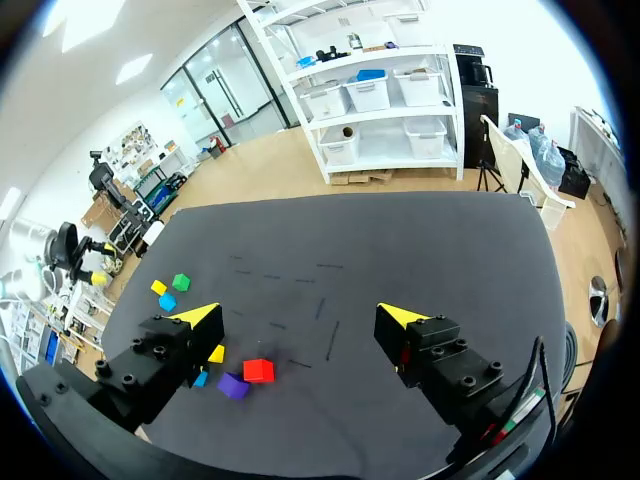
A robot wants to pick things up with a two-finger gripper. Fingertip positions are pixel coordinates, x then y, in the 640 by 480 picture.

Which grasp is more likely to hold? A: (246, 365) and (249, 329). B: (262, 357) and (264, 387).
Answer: B

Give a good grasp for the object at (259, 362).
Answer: [[261, 393], [265, 351]]

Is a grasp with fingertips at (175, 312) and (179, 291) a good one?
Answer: No

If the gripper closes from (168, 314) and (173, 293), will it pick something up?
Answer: Yes

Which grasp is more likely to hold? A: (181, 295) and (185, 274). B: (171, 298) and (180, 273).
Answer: A

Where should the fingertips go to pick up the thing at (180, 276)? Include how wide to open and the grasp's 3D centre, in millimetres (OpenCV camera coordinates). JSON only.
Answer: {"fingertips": [[178, 298], [188, 272]], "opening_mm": 77, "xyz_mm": [-298, 127, 442]}

